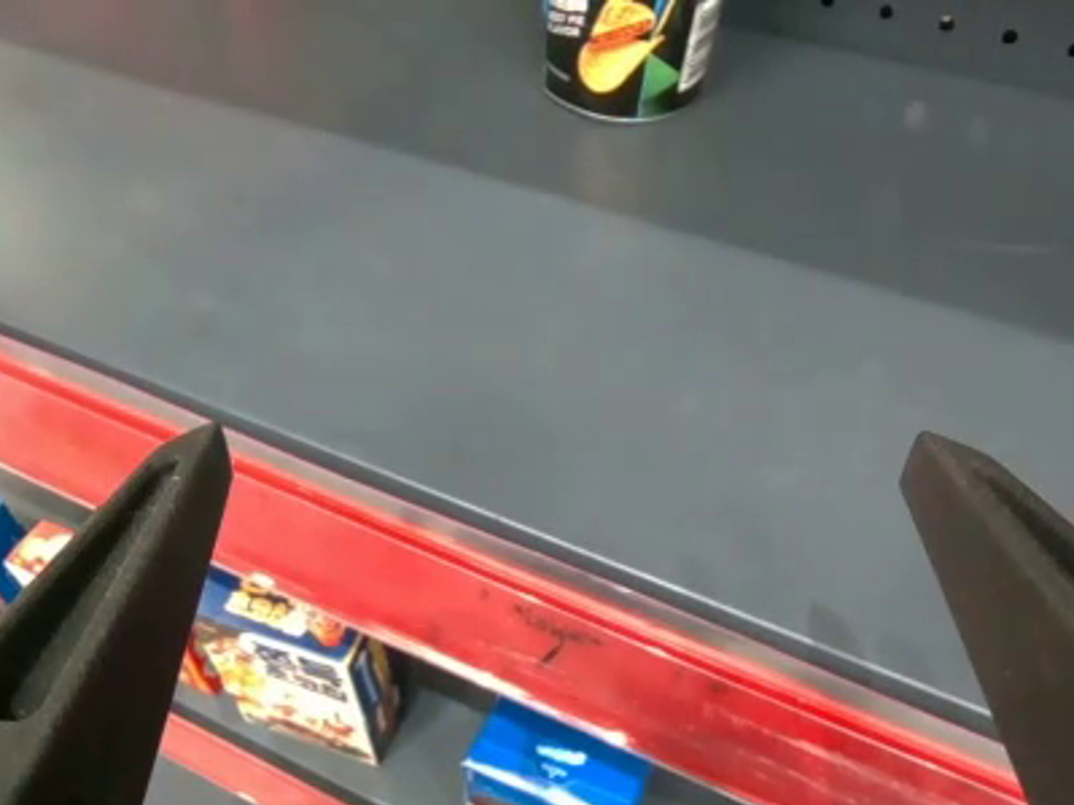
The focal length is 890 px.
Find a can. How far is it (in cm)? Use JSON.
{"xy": [625, 44], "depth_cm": 35.1}
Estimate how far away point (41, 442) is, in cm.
30.0
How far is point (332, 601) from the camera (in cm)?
27.4
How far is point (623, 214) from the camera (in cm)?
35.1
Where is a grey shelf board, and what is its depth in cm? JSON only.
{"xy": [631, 332], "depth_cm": 31.5}
